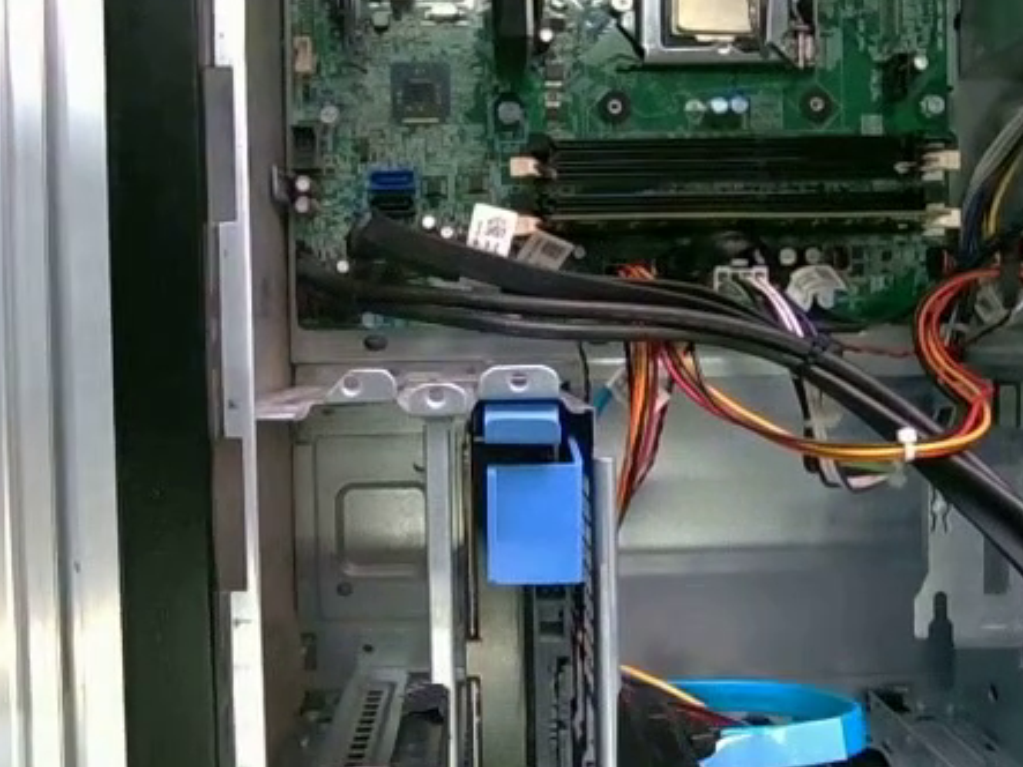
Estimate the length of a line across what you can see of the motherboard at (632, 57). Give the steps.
Physical span ≈ 24.4 cm
Edges: (289, 57), (947, 57)
Apparent span = 947 − 289 = 658 px
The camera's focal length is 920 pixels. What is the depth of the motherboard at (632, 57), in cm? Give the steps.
Distance = focal length × physical span / apparent span = 920 × 24.4 / 658 = 34.1 cm
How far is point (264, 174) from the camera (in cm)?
30.4
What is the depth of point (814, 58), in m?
0.334
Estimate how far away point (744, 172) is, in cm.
32.9
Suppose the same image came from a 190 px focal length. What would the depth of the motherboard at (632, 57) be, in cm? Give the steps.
Distance = focal length × physical span / apparent span = 190 × 24.4 / 658 = 7.0 cm
